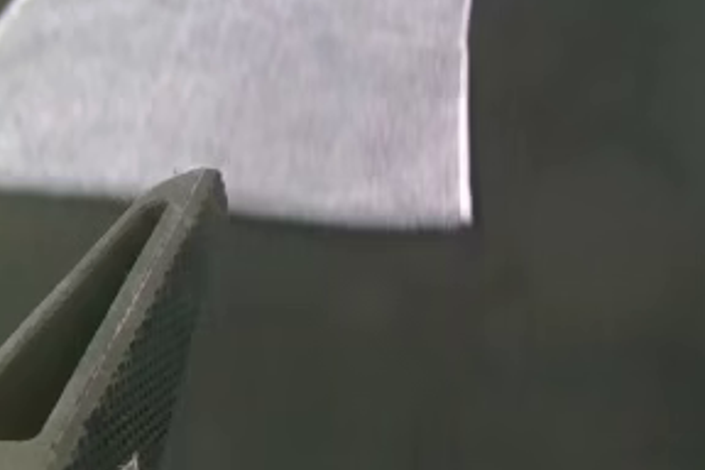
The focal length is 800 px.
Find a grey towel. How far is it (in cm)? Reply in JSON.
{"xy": [228, 37], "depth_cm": 53.8}
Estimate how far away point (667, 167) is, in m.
0.499
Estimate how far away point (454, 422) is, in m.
0.385
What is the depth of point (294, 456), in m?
0.371
